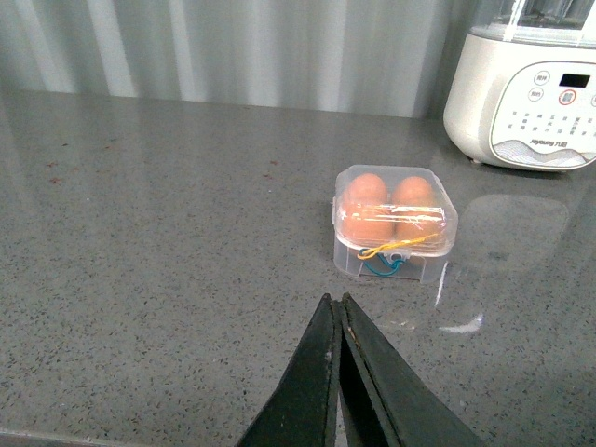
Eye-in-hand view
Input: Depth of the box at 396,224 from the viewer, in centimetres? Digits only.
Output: 29.6
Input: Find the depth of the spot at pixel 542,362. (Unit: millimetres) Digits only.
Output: 252
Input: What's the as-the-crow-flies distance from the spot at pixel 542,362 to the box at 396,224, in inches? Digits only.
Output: 5.4
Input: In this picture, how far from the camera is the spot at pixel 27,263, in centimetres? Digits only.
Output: 31.3
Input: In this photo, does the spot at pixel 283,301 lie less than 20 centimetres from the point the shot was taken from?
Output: No
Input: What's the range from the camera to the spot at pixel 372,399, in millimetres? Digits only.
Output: 64
